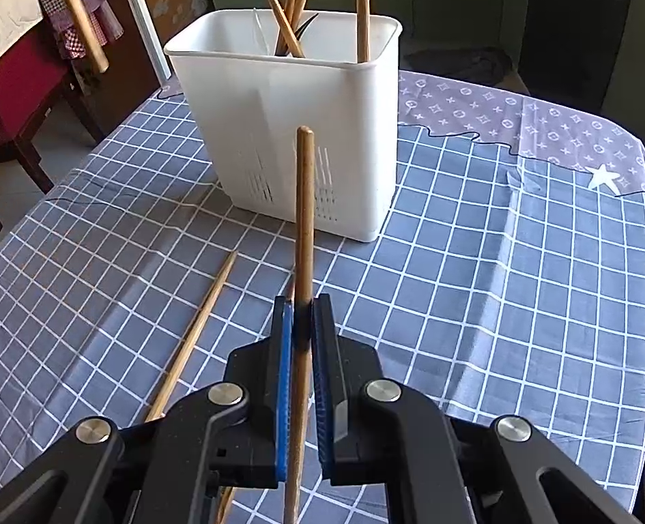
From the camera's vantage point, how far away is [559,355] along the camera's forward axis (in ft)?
0.823

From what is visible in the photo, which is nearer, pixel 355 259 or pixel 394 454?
pixel 394 454

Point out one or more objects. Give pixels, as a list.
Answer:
- white holder [291,116]

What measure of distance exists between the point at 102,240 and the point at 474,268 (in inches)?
12.66

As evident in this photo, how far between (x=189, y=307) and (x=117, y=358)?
0.070m

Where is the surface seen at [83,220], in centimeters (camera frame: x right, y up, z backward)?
(-23.8, 3.6, -37.0)

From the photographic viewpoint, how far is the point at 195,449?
6.7cm

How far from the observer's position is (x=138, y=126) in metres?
0.451

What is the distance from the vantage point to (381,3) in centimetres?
151.1

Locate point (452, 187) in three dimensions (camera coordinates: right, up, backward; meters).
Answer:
(0.112, 0.062, -0.344)

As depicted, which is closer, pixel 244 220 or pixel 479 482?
pixel 479 482

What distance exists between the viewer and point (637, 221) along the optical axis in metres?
0.297

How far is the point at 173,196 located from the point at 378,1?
157.0 cm

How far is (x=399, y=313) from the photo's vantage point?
286 mm

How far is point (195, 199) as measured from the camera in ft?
1.208

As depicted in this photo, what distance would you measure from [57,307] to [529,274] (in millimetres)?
387

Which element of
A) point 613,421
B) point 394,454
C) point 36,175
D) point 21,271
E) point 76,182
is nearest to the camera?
point 394,454

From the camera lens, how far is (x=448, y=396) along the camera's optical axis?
24.8 centimetres
